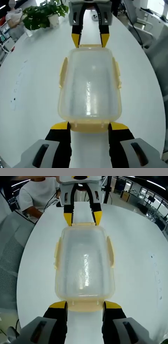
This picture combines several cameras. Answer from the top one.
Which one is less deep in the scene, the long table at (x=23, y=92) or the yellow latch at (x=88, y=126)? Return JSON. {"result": "yellow latch"}
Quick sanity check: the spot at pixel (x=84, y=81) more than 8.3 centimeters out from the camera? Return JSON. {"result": true}
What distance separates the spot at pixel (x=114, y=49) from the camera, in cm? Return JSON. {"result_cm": 27.9}
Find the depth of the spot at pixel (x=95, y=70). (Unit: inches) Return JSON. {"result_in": 8.4}
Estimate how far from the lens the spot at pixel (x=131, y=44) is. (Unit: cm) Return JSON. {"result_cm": 28.8}
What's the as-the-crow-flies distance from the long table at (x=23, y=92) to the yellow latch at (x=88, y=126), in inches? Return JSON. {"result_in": 11.8}
